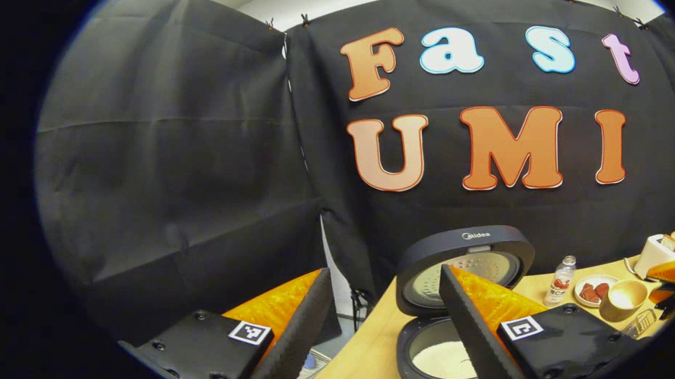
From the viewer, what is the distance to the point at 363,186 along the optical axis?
40.34 inches

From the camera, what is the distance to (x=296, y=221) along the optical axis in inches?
39.72

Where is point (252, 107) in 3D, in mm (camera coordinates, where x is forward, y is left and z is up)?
(831, 351, 354)

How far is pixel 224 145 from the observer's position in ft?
2.313

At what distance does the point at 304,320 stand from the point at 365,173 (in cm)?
89.9

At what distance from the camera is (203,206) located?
24.10 inches

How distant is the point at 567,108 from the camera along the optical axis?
1.395 ft

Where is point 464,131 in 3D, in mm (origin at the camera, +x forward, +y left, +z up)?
(673, -423, 218)

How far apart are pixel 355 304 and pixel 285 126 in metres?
1.239

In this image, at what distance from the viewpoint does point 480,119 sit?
624 mm

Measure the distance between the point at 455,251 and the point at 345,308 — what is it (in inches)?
55.17

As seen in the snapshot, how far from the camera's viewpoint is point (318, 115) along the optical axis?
1.048 metres

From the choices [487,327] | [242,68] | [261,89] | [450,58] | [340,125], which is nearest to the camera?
[487,327]

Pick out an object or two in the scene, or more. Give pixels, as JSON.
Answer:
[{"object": "spoon", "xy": [623, 298]}, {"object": "rice cooker", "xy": [436, 372]}]

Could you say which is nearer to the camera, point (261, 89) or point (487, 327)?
point (487, 327)

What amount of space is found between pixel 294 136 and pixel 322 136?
0.134m

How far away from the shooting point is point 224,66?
0.680 m
